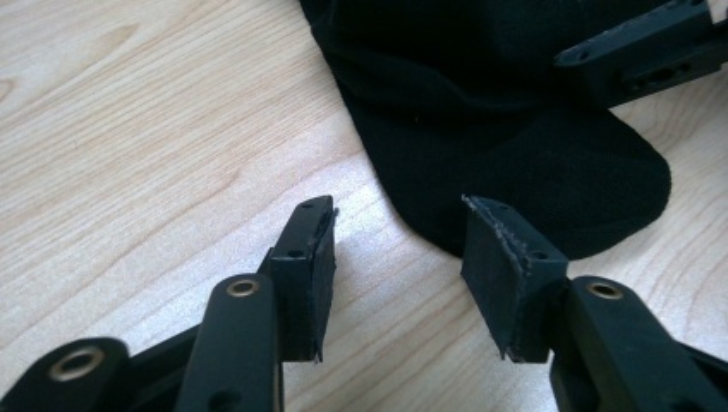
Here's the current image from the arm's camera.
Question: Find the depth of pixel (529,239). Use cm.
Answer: ~7 cm

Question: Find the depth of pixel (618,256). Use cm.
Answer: ~10 cm

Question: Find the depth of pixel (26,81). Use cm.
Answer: ~15 cm

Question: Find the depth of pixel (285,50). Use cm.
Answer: ~15 cm

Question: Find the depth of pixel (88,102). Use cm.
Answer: ~14 cm

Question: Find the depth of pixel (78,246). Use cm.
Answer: ~11 cm

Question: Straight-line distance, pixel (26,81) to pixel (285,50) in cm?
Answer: ~10 cm

